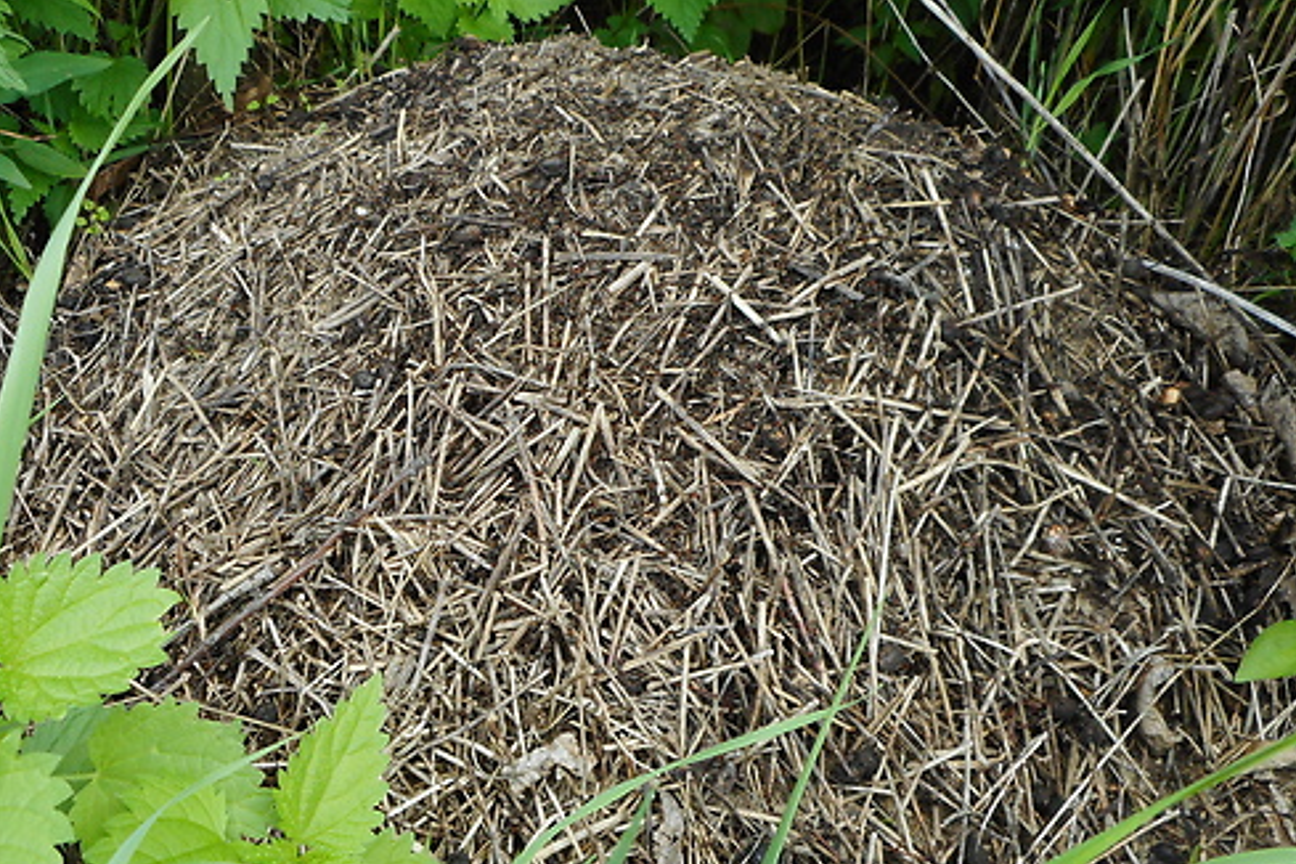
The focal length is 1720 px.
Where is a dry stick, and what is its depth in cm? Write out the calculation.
Location: (287, 579)
Opposite edges: (152, 690), (428, 457)
Span in pixels = √((428 - 152)² + (690 - 457)²) = 361 px
Physical span ≈ 11.9 cm
Depth = focal length × physical span / span in pixels = 1720 × 11.9 / 361 = 56.7 cm
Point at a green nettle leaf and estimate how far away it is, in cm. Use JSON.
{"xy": [72, 632], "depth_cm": 44.7}
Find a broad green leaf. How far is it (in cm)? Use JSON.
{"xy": [184, 830], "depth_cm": 45.1}
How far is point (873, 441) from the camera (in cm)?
58.8
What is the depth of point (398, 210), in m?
0.65
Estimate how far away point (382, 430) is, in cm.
59.4
